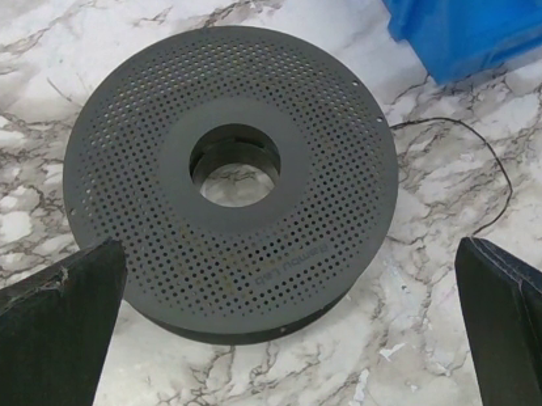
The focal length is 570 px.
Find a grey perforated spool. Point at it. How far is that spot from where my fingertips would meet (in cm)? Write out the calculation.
Where the fingertips would meet: at (292, 251), depth ~ 14.9 cm
Grey perforated spool: at (232, 93), depth ~ 36.0 cm
Ahead = object depth - fingertip depth = 36.0 - 14.9 = 21.1 cm
Right of the fingertips ~ -4.9 cm
Down from the fingertips ~ -7.3 cm
Total distance = sqrt(ahead**2 + right**2 + down**2) = sqrt(21.1**2 + (-4.9)**2 + (-7.3)**2) = 22.9 cm
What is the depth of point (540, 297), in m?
0.10
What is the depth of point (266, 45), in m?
0.38
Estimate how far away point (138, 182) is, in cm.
33.1
